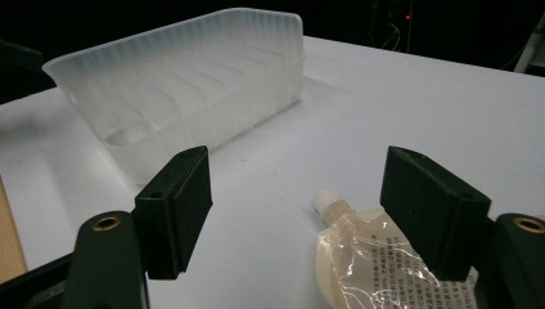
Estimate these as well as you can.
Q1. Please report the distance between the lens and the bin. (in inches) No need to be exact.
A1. 9in

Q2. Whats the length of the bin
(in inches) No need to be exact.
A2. 10in

